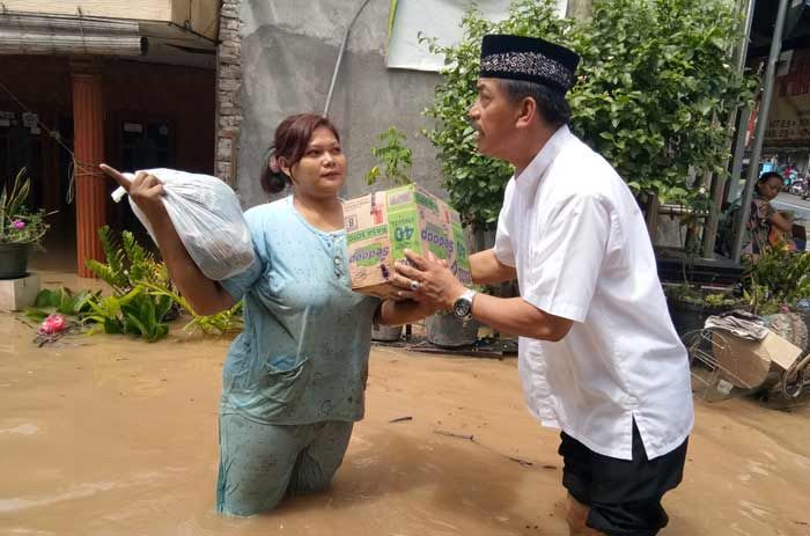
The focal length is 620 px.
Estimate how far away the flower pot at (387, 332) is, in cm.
535.5
